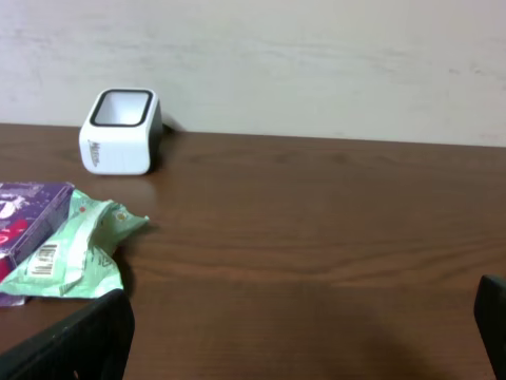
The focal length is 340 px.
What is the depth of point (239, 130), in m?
0.608
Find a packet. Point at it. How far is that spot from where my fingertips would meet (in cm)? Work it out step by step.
Where the fingertips would meet: at (293, 314), depth ≈ 9.5 cm
Packet: at (69, 270), depth ≈ 26.9 cm
Ahead = object depth - fingertip depth = 26.9 - 9.5 = 17.4 cm
Right of the fingertips ≈ -17.8 cm
Down from the fingertips ≈ 3.0 cm
Total distance = √(ahead² + right² + down²) = √(17.4² + (-17.8)² + 3.0²) = 25.1 cm
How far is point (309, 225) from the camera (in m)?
0.399
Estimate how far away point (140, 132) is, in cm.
44.7
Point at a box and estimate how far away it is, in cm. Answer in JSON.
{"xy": [13, 212], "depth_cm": 29.2}
